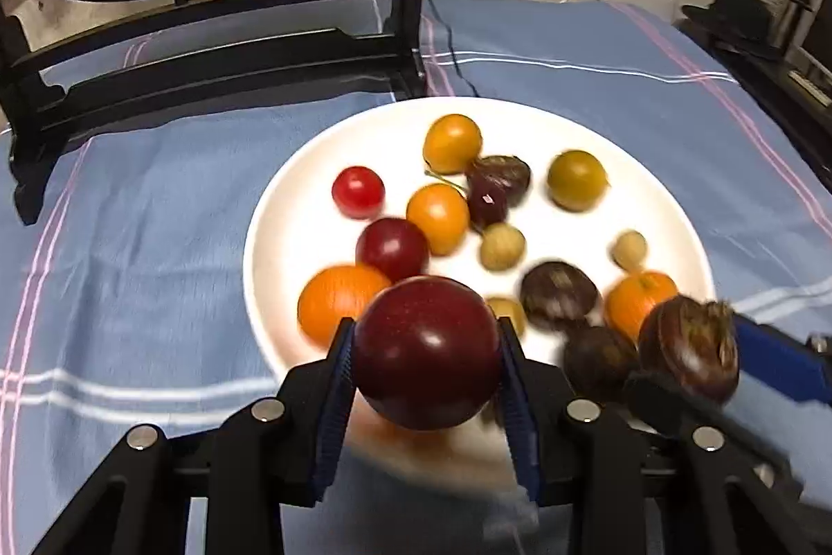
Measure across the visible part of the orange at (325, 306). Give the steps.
True size ≈ 3.8 cm
Edge pixels: (302, 330), (367, 266)
Apparent size = √((367 − 302)² + (330 − 266)²) = 91 px
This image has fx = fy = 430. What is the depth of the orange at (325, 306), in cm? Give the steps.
Distance from the camera = focal length × true size / apparent size = 430 × 3.8 / 91 = 18.0 cm
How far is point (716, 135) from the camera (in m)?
0.357
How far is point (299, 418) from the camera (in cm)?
7.8
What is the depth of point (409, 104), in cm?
28.7
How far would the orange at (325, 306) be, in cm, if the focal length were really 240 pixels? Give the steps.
Distance from the camera = focal length × true size / apparent size = 240 × 3.8 / 91 = 10.0 cm
